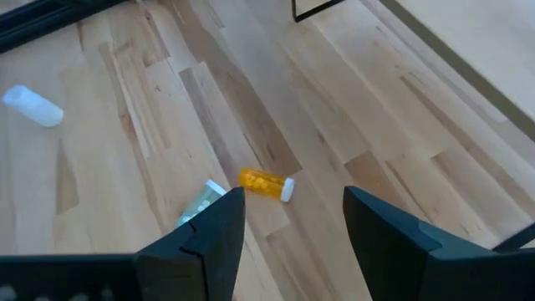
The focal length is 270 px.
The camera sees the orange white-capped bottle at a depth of thirty-two centimetres.
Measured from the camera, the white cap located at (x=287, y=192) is thirty-one centimetres away.
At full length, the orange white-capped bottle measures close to six centimetres.
